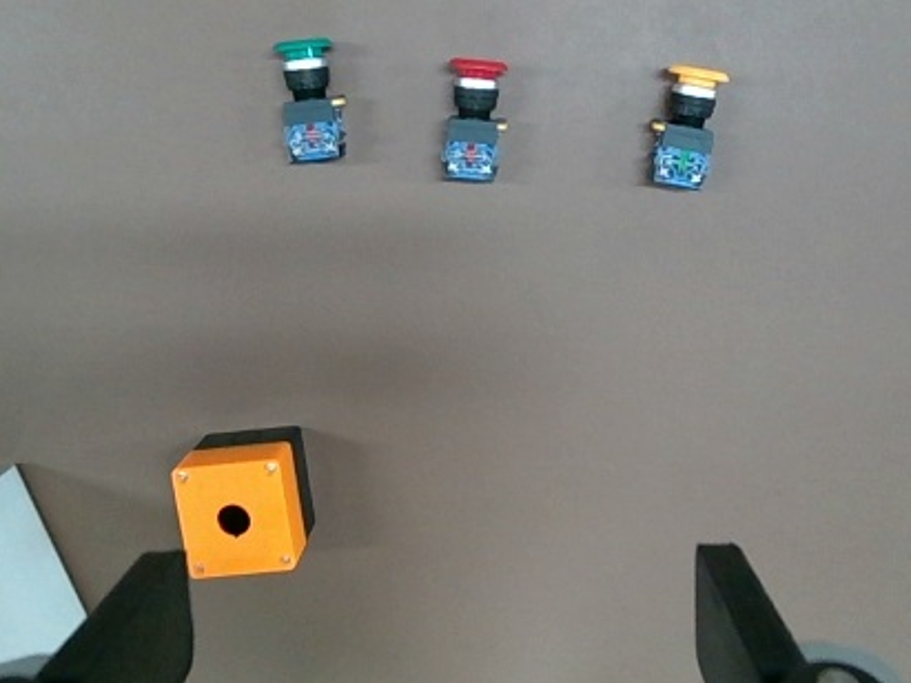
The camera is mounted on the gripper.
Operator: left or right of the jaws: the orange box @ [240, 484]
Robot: Left.
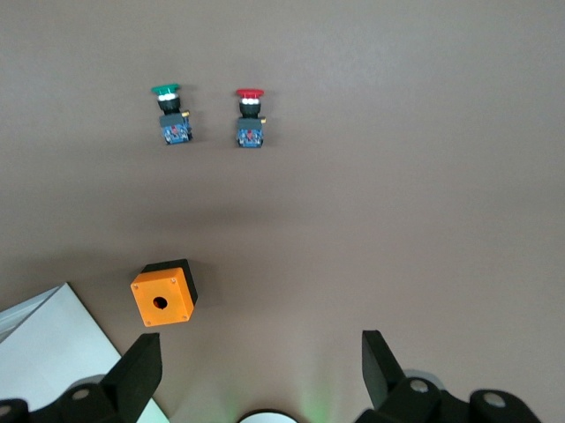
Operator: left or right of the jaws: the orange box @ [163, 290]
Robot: Left.
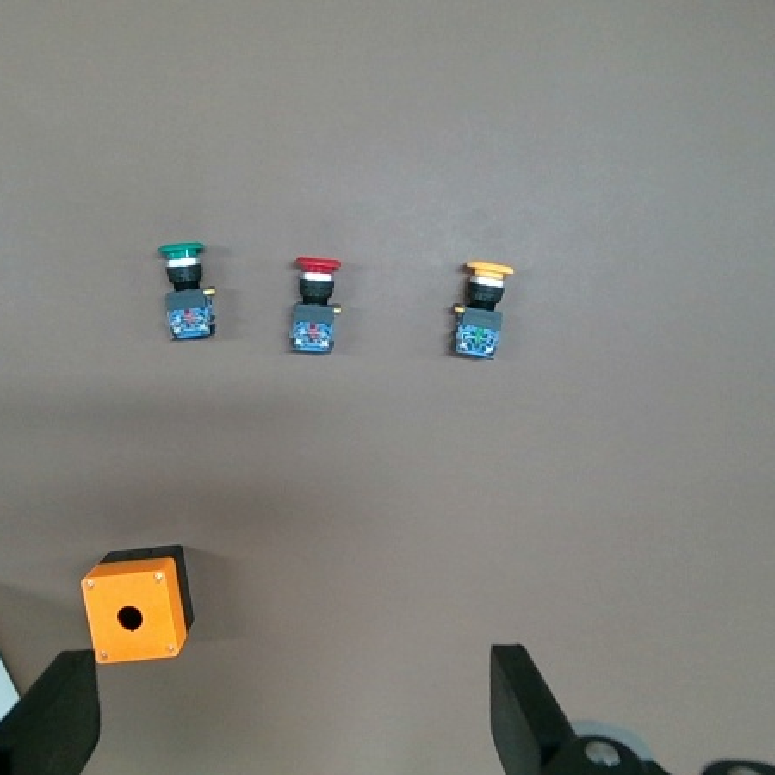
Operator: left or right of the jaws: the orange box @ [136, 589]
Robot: Left.
